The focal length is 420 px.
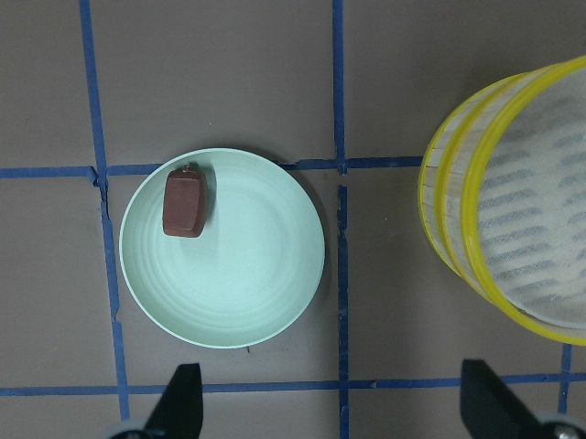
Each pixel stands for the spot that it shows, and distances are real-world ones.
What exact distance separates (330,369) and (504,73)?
35.6cm

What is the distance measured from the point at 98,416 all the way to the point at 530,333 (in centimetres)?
49.0

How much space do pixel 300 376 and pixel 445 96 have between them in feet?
1.092

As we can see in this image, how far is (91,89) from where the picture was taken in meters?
0.422

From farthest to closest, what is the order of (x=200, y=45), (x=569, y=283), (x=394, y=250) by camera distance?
(x=394, y=250), (x=200, y=45), (x=569, y=283)

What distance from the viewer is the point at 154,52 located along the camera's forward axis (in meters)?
0.416

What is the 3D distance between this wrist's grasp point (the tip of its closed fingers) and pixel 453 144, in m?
0.267

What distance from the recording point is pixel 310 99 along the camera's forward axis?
422mm

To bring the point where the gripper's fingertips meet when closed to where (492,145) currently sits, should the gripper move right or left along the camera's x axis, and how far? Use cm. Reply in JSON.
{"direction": "right", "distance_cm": 13.0}

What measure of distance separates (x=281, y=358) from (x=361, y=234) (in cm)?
16.3

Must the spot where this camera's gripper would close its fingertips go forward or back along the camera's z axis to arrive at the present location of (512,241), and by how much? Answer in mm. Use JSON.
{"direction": "forward", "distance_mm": 206}

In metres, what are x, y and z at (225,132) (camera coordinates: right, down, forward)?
(-0.072, -0.087, 0.428)

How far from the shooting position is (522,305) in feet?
1.194

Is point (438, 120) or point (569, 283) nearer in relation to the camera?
point (569, 283)

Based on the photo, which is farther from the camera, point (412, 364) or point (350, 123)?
point (412, 364)

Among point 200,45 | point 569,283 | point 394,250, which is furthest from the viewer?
point 394,250

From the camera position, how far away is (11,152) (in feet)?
1.417

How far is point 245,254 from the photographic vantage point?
17.49 inches

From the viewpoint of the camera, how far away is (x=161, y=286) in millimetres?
443

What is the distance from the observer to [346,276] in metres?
0.451

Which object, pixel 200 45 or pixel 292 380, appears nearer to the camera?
pixel 200 45

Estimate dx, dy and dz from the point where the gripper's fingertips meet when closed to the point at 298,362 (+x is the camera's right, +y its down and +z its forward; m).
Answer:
(-0.011, 0.100, 0.305)

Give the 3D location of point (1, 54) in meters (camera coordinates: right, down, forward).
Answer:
(-0.293, -0.163, 0.417)

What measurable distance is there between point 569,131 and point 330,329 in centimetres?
29.2

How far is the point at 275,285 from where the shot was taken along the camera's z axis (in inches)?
17.63

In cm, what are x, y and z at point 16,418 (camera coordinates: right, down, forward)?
(-31.9, 22.8, 47.8)

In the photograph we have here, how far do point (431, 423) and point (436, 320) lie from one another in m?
0.123
